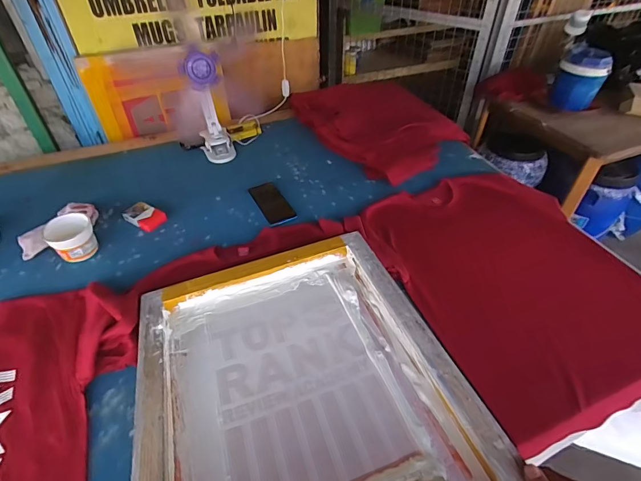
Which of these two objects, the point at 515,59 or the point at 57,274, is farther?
the point at 515,59

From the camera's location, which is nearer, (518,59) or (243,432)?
(243,432)

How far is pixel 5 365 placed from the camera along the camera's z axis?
66.8 cm

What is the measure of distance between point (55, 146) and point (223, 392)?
1150 mm

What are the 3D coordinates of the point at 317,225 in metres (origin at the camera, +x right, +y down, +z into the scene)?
(-0.006, -0.036, 0.898)

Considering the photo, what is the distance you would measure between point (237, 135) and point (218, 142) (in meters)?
0.09

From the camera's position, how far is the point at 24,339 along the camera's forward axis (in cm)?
69.5

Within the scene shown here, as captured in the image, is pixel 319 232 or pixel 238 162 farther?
pixel 238 162

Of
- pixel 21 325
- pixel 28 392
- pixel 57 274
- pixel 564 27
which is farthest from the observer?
pixel 564 27

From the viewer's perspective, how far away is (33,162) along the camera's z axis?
1.15m

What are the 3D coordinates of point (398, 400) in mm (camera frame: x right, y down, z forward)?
(115, 234, 551)

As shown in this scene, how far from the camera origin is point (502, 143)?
196.3 cm

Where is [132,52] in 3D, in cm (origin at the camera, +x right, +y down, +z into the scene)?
(-57.7, -57.9, 115.6)

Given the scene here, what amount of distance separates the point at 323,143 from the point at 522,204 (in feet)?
1.90

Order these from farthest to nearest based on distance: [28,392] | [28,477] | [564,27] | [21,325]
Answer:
[564,27], [21,325], [28,392], [28,477]

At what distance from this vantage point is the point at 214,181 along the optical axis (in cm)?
106.8

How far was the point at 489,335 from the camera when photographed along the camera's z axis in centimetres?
77.9

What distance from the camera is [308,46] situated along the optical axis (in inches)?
55.80

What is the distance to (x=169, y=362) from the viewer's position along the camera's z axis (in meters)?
0.65

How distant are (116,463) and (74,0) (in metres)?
1.20

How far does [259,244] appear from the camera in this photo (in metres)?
0.86

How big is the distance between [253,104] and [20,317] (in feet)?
3.30

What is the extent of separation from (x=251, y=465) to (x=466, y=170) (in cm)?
91.2
